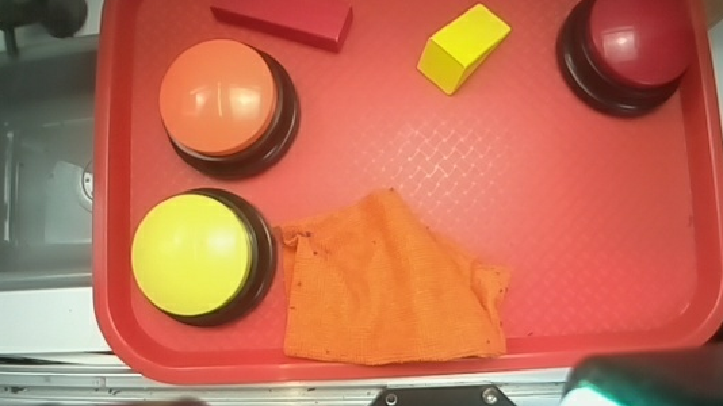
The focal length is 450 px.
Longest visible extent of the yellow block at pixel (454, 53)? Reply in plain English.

Around 0.060 meters long.

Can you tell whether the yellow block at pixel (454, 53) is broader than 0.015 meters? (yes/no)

Yes

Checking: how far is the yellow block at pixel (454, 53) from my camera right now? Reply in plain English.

Maybe 0.277 meters.

